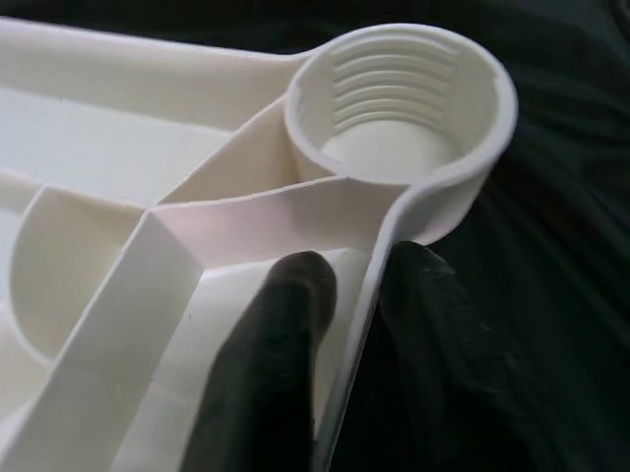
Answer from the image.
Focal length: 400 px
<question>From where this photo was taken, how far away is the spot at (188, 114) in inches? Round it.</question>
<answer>6</answer>
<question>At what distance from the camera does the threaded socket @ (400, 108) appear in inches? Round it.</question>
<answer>5</answer>
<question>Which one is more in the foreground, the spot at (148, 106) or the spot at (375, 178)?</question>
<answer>spot at (375, 178)</answer>
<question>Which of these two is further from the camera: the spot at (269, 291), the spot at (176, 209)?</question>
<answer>spot at (176, 209)</answer>
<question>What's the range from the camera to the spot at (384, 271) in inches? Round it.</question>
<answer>3</answer>
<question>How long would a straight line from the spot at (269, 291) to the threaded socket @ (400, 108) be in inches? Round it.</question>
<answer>4</answer>
